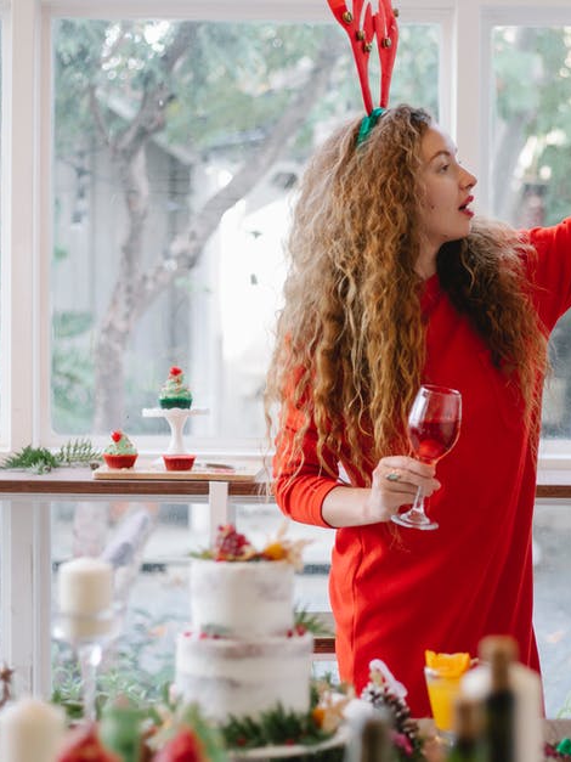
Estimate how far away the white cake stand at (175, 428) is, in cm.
319.7
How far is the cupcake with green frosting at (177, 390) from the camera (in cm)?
319.7
